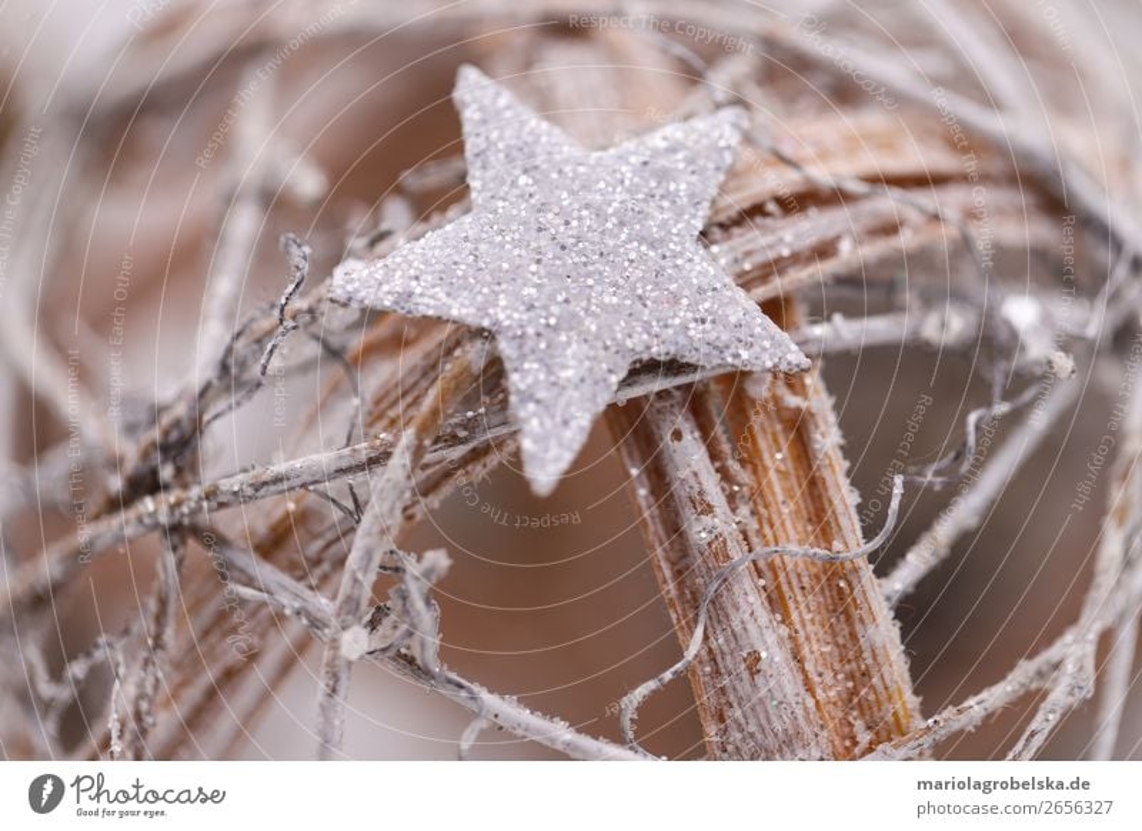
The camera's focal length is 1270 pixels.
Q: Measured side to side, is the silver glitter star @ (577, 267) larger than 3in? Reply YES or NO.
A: NO
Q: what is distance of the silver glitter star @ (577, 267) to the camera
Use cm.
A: 10.2cm
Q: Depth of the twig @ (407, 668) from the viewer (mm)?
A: 103mm
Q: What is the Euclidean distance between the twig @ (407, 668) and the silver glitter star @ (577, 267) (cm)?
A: 3.5cm
